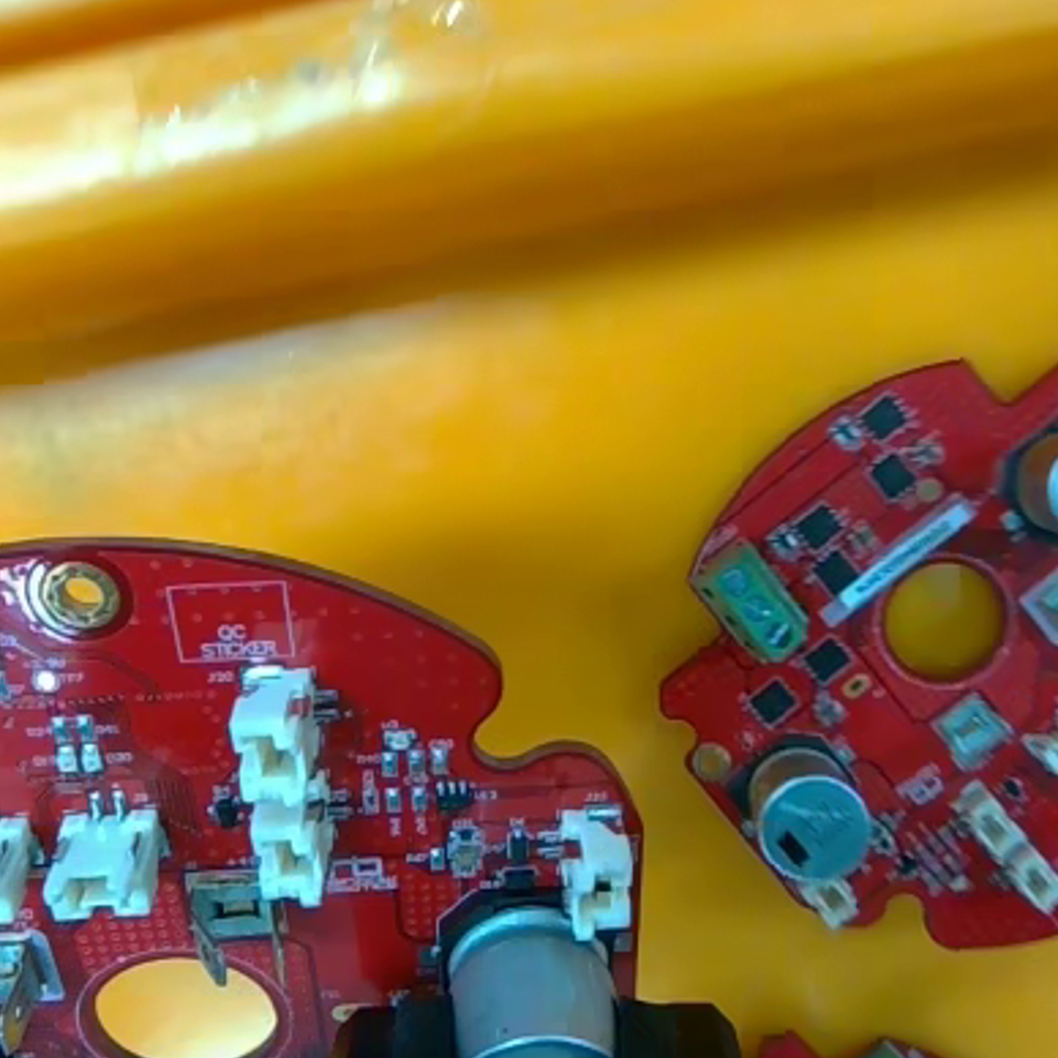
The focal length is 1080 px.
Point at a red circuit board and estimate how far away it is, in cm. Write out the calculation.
Position in the image: (950, 459)
Endpoints: (942, 364), (942, 942)
Size in the image = 942 − 364 = 578 px
True size ≈ 9.1 cm
Distance = focal length × true size / size in the image = 1080 × 9.1 / 578 = 17.0 cm
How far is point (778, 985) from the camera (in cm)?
18.5
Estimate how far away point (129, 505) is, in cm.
16.7
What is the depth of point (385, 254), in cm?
15.9
